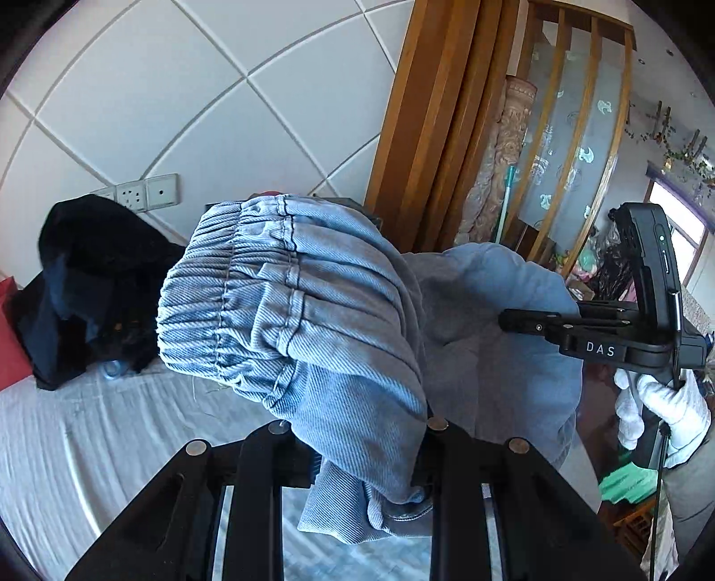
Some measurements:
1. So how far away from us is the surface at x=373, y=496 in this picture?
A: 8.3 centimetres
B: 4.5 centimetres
A
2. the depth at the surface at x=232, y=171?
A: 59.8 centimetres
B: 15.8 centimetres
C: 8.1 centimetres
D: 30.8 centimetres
A
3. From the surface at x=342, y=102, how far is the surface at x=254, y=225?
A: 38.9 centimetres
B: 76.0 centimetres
B
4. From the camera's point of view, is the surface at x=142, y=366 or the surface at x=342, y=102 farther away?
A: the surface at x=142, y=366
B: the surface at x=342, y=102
B
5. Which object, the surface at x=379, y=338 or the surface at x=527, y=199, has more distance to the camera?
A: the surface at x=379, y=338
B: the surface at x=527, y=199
B
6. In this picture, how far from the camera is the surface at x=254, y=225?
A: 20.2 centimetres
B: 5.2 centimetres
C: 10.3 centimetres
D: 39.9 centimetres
C
